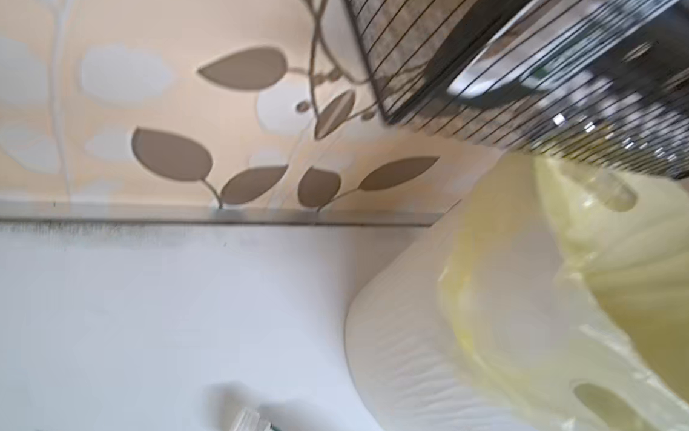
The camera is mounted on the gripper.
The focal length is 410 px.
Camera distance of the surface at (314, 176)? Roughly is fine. Looks like 57cm.
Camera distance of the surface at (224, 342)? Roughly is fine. Looks like 44cm.
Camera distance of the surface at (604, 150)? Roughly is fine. Looks like 35cm.
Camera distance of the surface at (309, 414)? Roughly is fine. Looks like 46cm.
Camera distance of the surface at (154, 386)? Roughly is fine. Looks like 38cm.
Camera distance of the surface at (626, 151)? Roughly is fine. Looks like 36cm.
